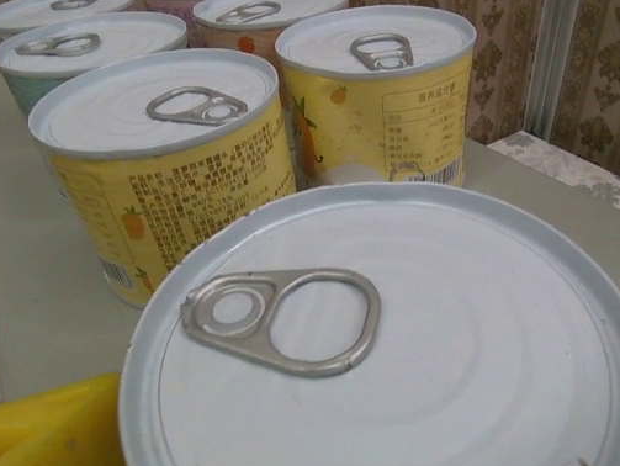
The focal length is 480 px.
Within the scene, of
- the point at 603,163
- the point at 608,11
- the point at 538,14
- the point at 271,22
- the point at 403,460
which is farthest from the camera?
the point at 603,163

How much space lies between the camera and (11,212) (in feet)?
0.72

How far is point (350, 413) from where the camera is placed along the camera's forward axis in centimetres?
6.7

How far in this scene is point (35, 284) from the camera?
0.596ft

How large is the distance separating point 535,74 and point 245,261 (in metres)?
0.94

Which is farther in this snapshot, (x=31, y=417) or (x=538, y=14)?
(x=538, y=14)

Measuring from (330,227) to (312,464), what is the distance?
0.05 meters

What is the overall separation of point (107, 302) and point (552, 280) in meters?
0.14

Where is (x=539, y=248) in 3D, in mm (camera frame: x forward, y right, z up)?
(83, 41, -3)

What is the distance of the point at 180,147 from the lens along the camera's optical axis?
0.13 meters

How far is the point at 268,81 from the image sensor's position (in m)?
0.16

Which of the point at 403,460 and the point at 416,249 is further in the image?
the point at 416,249

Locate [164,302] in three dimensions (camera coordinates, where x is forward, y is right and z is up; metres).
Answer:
(0.086, -0.025, -0.012)

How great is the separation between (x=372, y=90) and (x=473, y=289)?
0.307ft

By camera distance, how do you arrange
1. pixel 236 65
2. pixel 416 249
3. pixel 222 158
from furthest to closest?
pixel 236 65 > pixel 222 158 > pixel 416 249

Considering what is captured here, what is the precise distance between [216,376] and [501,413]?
0.136 feet

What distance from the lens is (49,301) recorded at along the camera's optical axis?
17.4 centimetres

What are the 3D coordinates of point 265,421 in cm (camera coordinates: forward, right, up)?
(6.8, -0.6, -2.6)

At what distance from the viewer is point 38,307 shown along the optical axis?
17.3cm

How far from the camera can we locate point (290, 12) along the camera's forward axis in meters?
0.22

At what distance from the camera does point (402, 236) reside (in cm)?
9.2

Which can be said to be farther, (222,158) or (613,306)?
(222,158)

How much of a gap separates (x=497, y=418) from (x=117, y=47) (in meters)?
0.20
